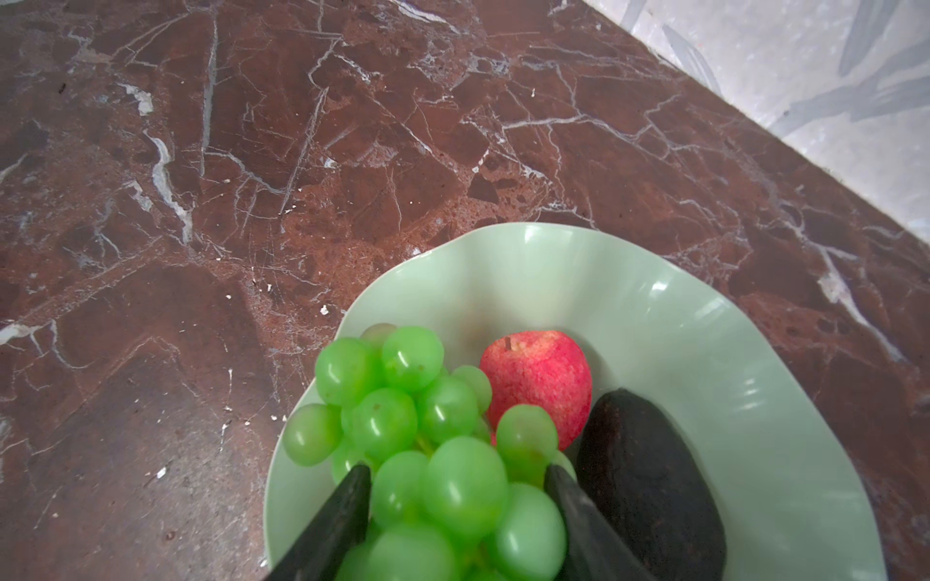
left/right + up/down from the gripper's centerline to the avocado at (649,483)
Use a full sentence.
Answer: The gripper is lined up with the avocado at (649,483) once it moves 83mm right and 39mm down.
